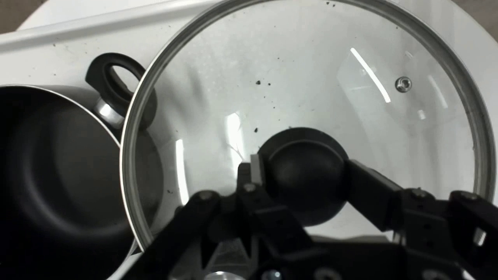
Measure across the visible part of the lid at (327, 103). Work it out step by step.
Actual span ≈ 24.3 cm
Opposite edges: (123, 133), (473, 82)
Span in pixels = √((473 − 123)² + (133 − 82)²) = 354 px
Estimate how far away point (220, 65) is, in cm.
36.5
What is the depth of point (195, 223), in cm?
10.3
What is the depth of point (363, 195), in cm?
13.9
